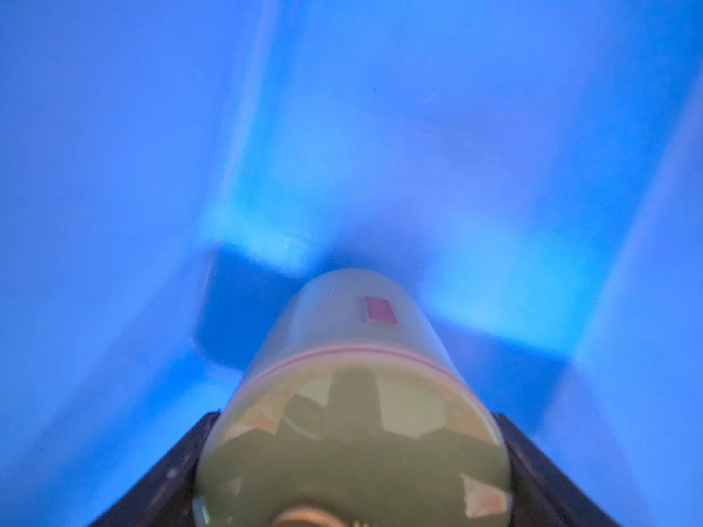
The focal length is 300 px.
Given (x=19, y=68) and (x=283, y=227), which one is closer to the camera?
(x=19, y=68)

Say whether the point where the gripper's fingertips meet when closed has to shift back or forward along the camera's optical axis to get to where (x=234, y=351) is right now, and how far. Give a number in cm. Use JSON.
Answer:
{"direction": "forward", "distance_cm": 8.3}

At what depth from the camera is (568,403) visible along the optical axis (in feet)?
0.61

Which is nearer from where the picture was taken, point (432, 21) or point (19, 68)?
point (19, 68)

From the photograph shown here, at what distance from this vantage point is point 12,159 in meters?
0.08

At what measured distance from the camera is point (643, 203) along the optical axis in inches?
6.73

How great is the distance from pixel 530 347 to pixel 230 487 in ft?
0.63

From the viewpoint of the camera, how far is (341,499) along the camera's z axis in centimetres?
6.1

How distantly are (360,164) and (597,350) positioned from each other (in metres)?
0.18

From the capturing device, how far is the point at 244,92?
5.99 inches

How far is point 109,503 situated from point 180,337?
70mm

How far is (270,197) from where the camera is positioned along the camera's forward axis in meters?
0.16

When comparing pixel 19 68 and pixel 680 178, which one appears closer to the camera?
pixel 19 68

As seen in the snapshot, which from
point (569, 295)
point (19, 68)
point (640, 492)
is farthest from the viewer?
point (569, 295)

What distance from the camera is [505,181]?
0.553ft

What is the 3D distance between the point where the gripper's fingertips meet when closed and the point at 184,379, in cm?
11.7

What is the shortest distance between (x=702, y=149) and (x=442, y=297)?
15.5 cm

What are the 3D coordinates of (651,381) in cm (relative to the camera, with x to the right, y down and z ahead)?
(15.7, 5.7, 14.9)

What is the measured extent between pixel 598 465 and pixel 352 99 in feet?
0.76

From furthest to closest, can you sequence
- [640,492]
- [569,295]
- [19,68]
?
[569,295] → [640,492] → [19,68]

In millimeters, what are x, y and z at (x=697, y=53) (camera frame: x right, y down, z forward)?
(194, -109, 159)

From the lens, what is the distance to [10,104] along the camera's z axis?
73mm

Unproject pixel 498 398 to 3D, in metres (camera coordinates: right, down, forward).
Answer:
(0.099, 0.085, 0.196)

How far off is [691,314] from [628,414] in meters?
0.06

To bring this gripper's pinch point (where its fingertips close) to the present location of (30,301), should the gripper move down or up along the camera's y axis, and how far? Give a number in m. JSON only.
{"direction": "up", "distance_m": 0.040}

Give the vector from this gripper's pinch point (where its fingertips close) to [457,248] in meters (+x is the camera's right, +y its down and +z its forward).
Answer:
(0.060, -0.059, 0.080)

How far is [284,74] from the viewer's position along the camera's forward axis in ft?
0.50
